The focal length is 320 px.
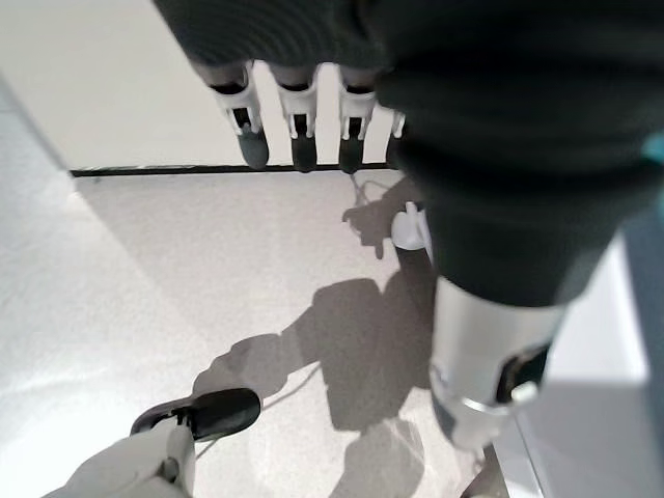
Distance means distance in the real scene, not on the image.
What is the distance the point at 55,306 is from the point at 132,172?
280 millimetres

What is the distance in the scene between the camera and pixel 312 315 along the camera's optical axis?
621 mm

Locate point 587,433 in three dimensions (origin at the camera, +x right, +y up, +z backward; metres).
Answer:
(0.307, -0.186, -0.377)

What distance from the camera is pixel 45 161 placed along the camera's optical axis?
60.8 cm

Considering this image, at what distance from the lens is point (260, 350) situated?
58.0 centimetres

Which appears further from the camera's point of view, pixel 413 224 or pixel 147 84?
pixel 413 224

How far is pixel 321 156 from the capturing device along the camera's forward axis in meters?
0.69

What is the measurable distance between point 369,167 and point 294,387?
0.52m

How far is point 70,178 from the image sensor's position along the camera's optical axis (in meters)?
0.61

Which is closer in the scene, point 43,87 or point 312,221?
point 43,87

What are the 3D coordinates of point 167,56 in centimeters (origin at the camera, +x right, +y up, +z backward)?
(-21.6, 29.6, -43.6)

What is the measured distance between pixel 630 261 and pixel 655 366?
0.10 metres

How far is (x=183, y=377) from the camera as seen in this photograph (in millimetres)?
537

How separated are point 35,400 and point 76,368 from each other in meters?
0.06

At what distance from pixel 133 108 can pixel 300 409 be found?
1.841ft

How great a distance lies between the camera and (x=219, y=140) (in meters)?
0.59

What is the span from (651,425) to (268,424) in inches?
19.25

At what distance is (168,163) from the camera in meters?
0.63

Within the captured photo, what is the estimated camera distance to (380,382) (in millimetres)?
607

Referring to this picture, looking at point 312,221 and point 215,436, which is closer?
point 215,436

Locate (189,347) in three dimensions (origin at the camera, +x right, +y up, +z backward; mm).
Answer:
(-239, -125, -556)
